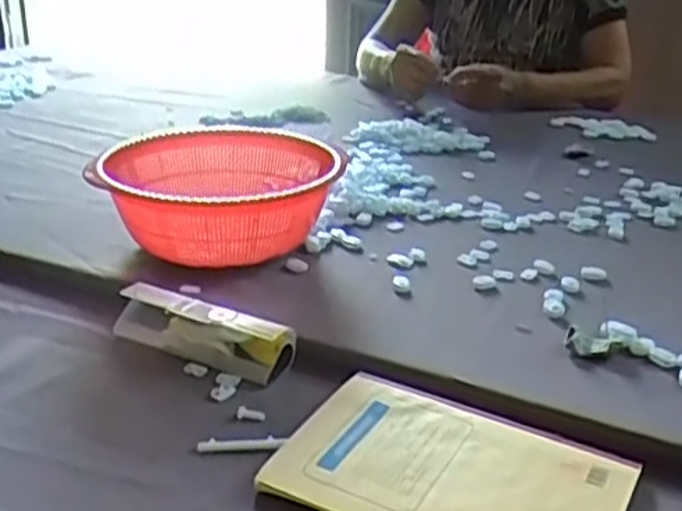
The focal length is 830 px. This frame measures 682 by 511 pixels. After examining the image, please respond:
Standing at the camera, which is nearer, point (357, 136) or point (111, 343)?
point (111, 343)

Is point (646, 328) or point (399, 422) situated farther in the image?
point (646, 328)

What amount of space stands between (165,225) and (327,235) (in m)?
0.191

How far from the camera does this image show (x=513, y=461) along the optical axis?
0.547 m

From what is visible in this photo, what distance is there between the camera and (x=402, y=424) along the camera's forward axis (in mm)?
584

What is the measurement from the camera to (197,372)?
66.2 cm

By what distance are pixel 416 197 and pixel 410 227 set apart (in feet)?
0.325

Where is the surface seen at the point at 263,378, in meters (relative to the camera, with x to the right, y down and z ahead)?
(-0.061, 0.096, 0.653)

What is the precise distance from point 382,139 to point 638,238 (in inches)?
16.90

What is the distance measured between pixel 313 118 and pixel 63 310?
71.5 cm

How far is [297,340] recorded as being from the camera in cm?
67.1

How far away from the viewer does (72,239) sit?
871 mm

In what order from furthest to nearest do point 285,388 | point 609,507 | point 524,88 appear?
point 524,88 > point 285,388 > point 609,507

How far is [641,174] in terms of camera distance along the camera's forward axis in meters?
1.122

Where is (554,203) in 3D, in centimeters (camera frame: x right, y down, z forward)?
(25.3, -6.2, 99.4)

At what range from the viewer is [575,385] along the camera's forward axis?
2.116 ft

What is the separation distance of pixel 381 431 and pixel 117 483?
18.0cm

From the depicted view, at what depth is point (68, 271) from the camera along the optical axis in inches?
30.98

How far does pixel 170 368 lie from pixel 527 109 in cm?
94.1

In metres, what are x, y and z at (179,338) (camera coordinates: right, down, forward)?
(-0.132, 0.068, 0.682)

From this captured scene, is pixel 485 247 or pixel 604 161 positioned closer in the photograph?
pixel 485 247

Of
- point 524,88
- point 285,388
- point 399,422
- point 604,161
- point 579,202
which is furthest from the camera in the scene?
point 524,88

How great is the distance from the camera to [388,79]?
4.598ft
